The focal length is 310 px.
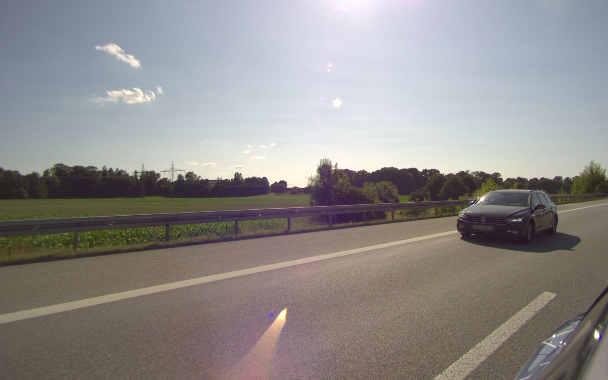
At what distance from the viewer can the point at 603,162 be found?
186 ft

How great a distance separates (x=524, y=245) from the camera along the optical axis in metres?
7.95

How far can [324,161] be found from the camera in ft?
139

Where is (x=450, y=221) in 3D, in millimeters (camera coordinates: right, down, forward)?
(6223, 1420, 13035)

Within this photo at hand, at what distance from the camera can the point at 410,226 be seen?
11370 mm

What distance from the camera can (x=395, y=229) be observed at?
10726 mm

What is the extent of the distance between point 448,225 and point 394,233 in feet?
10.6

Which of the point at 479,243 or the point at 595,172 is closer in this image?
the point at 479,243

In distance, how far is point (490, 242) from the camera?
8.38m

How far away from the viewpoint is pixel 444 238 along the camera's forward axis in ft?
29.3

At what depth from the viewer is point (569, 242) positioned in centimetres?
850

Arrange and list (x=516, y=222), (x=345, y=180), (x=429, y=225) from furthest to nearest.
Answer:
(x=345, y=180) → (x=429, y=225) → (x=516, y=222)

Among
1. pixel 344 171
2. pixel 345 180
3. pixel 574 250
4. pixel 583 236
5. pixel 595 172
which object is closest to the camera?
pixel 574 250

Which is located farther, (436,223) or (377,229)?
(436,223)

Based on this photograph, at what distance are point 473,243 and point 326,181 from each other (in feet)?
111

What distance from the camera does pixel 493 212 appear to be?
8.86m

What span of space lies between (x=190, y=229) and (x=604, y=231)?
22.6m

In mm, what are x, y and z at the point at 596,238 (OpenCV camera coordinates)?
(8547, 1460, 9071)

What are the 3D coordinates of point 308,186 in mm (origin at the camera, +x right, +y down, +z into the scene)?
(1236, -12, 43289)

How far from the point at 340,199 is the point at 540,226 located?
34400mm

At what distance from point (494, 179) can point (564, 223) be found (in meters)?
20.5

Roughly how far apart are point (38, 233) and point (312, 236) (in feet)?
20.8
